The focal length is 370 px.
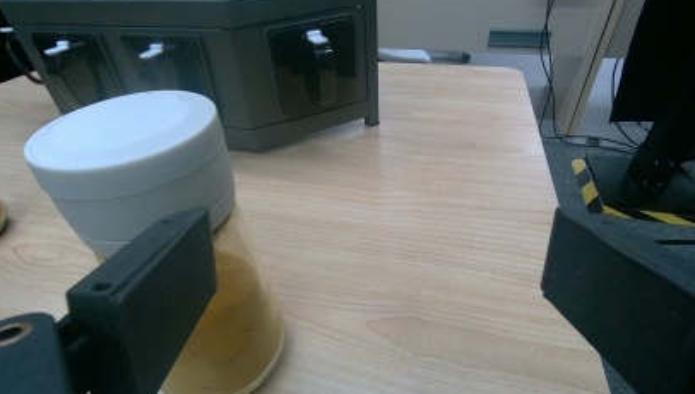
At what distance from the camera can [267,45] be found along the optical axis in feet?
1.092

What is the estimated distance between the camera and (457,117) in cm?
44.3

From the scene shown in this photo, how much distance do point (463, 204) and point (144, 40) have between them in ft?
1.074

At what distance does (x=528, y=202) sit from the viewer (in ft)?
1.013

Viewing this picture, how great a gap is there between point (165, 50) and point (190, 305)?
1.059 ft

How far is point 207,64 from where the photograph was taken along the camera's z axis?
341mm

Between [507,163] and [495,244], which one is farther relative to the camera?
[507,163]

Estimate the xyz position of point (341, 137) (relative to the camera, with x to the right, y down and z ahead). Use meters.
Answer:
(-0.007, -0.066, 0.417)

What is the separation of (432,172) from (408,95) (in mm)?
192

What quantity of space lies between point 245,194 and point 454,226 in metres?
0.184

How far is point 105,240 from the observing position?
0.120 meters

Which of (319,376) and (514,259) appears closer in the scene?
(319,376)

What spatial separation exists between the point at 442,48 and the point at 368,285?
1.600 m

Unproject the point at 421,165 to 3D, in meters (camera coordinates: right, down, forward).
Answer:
(0.072, -0.031, 0.362)

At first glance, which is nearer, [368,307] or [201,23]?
[368,307]

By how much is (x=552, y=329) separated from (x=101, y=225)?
0.229 meters

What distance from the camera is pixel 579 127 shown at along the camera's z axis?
64.45 inches

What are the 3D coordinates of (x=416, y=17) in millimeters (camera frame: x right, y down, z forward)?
(294, -759, 1575)

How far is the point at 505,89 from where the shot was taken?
0.503m

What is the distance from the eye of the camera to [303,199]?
1.077 ft

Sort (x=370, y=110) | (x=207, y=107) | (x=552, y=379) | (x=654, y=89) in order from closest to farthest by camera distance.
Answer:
(x=207, y=107)
(x=552, y=379)
(x=370, y=110)
(x=654, y=89)

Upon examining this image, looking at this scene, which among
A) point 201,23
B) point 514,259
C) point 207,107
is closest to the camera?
point 207,107

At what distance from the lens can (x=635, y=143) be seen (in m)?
1.505
